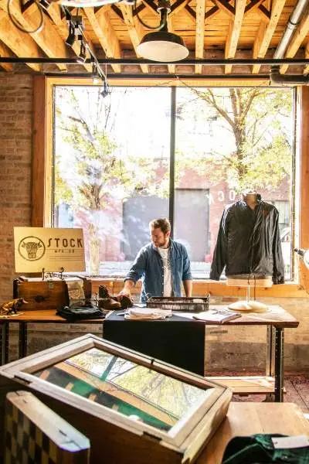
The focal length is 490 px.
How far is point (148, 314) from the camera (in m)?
3.729
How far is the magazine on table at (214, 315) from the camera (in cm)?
392.2
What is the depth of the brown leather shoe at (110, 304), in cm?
425.8
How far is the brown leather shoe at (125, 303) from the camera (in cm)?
427.0
